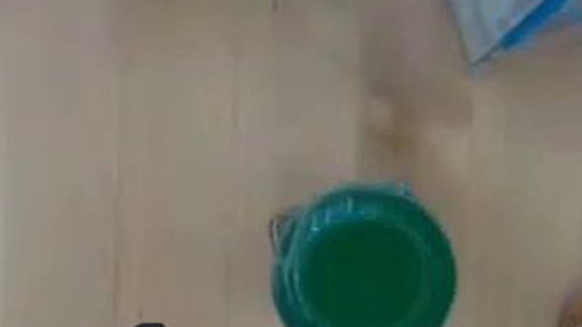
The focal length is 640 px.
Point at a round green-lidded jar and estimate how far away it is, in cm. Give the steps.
Location: (365, 258)
Edge pixels: (273, 279), (453, 273)
Apparent span = sqrt((453 - 273)^2 + (279 - 273)^2) = 180 px
Physical span: about 4.3 cm
Depth = focal length * physical span / apparent span = 640 * 4.3 / 180 = 15.3 cm
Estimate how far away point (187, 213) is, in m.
0.260
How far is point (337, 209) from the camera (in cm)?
15.2
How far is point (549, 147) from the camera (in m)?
0.256
